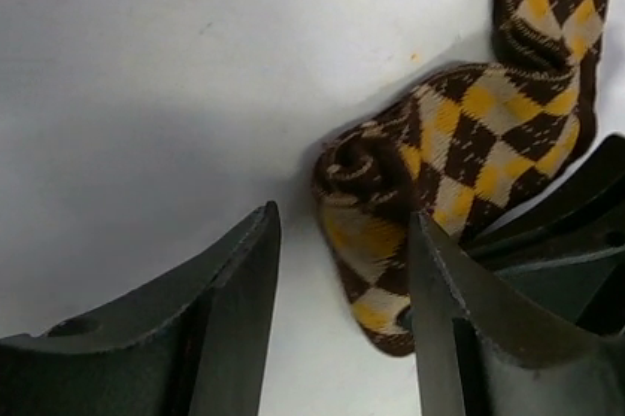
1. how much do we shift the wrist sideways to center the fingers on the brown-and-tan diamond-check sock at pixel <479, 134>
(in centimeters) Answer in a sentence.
Seen from the wrist camera, the brown-and-tan diamond-check sock at pixel <479, 134> is offset from the fingertips by 4.6 cm right.
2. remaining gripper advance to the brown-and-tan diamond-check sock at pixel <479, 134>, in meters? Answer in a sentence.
Counting only the direction the gripper points, the brown-and-tan diamond-check sock at pixel <479, 134> is ahead of the jaw tips by 0.057 m.
